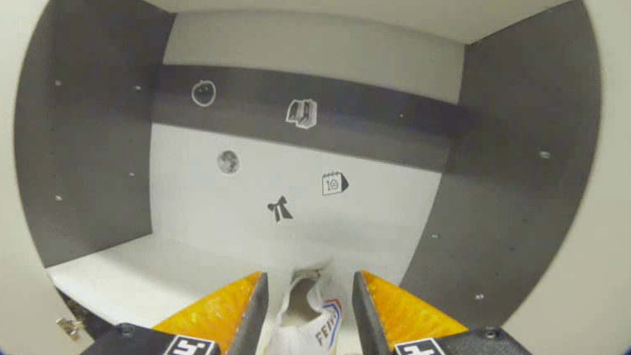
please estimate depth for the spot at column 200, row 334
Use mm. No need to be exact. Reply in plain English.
Its depth is about 77 millimeters.
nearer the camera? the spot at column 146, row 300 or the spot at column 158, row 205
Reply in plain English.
The closer one is the spot at column 146, row 300.
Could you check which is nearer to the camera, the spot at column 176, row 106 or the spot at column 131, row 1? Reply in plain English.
Closer: the spot at column 131, row 1
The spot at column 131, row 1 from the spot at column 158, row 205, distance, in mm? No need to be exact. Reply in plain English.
412 millimeters or so.
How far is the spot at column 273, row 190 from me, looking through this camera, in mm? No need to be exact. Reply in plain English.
The depth is 409 millimeters.
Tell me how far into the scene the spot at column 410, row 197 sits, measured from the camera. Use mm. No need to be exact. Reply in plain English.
I'd estimate 387 millimeters.
